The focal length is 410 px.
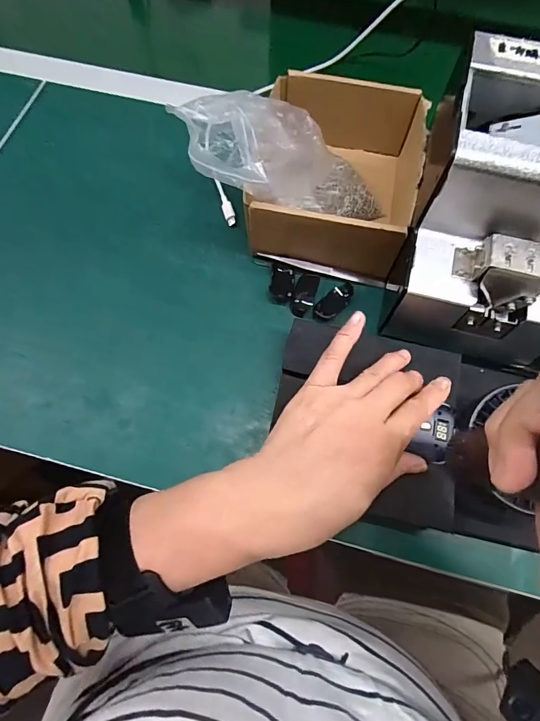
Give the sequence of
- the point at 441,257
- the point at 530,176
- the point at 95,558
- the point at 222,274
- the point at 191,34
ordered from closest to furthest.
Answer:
the point at 95,558, the point at 530,176, the point at 441,257, the point at 222,274, the point at 191,34

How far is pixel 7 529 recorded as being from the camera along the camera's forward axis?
22.7 cm

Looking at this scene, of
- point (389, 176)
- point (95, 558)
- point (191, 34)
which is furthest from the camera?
point (191, 34)

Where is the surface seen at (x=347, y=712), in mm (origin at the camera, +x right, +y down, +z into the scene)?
(47, 213, 249)

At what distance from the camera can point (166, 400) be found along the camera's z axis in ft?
1.113

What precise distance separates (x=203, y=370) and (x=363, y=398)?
0.476ft

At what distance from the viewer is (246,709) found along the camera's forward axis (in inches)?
8.89

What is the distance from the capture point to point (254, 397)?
0.345 metres

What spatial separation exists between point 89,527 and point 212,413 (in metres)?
0.132

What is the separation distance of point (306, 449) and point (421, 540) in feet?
0.636

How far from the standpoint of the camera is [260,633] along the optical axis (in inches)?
13.29

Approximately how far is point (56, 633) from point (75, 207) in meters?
0.445

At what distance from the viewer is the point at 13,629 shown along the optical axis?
208 millimetres

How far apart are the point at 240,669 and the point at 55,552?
0.144 metres

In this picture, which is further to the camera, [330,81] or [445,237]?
[330,81]

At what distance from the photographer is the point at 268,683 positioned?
25.9 cm

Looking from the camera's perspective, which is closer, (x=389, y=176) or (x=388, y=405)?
(x=388, y=405)

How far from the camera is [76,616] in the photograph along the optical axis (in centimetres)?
21.3

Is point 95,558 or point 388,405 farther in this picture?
point 388,405

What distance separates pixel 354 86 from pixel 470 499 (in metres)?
0.381

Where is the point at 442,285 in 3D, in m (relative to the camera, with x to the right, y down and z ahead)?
(0.124, -0.054, 0.295)

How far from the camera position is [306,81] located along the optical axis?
15.67 inches

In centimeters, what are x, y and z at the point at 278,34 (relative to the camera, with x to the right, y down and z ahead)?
(1.5, -59.0, 74.8)
